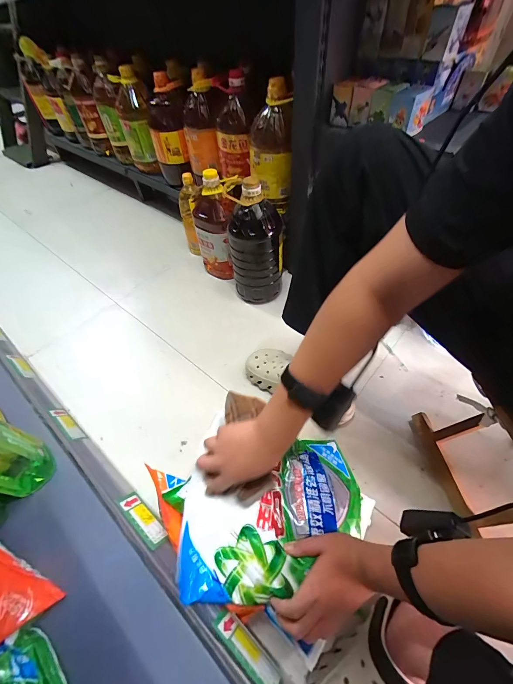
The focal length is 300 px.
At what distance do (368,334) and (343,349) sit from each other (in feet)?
0.11

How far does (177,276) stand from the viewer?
105.0cm

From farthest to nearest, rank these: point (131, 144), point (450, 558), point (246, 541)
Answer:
point (131, 144)
point (246, 541)
point (450, 558)

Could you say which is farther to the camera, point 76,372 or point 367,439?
point 76,372

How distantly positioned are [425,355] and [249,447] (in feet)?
1.91

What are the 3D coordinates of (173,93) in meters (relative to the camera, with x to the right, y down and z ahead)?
(-0.284, -0.850, 1.014)

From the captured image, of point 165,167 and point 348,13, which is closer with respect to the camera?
point 348,13

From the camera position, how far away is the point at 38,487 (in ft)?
1.54

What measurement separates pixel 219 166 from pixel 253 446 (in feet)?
3.19

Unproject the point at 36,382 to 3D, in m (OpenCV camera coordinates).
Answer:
(-0.450, 0.083, 0.607)

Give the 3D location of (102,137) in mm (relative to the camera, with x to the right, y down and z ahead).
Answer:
(-751, -998, 1446)

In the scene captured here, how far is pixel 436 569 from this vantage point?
274mm

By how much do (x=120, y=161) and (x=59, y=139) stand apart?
693mm

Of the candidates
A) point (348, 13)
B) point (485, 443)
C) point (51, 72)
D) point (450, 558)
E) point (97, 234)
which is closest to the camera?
point (450, 558)

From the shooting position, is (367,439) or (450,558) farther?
(367,439)

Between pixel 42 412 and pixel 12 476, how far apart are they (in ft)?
0.40

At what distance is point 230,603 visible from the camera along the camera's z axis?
38.3cm

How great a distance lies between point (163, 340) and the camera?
866mm

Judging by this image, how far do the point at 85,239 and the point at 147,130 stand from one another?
0.56 m

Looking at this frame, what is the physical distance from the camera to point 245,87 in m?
0.82

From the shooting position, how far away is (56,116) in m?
1.65

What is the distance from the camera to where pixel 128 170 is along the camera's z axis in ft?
4.53

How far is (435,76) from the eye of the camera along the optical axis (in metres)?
0.58
